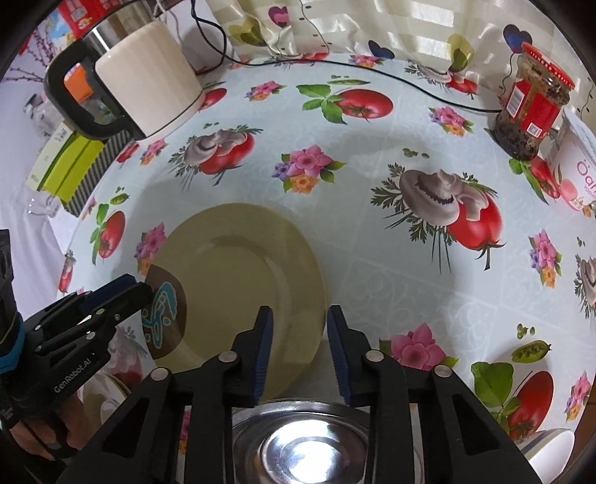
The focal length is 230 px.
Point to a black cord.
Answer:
(410,84)

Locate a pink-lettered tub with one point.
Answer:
(581,171)

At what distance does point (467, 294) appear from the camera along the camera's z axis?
128 millimetres

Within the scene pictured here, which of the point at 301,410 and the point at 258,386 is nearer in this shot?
the point at 258,386

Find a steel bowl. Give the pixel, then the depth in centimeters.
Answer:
[302,443], 10.9 centimeters

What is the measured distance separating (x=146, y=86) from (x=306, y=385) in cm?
37.9

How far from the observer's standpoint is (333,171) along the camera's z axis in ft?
0.601

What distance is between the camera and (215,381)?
6.2 cm

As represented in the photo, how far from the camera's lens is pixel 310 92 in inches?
9.28

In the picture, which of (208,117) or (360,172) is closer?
(360,172)

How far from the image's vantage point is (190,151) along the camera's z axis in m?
0.238

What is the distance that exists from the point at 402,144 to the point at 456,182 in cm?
6.1

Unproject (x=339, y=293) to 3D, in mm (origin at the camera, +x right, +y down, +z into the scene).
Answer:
(28, 27, 149)

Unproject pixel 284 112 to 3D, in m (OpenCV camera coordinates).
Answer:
(-0.014, -0.161, 0.227)

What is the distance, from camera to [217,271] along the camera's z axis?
6.33 inches

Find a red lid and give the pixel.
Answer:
[548,66]

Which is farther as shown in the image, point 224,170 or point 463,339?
point 224,170

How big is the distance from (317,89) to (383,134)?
0.119 meters

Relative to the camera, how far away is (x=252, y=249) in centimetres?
15.8

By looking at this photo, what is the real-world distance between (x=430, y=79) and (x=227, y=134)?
0.291 metres

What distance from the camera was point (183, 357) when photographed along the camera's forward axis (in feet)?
0.471
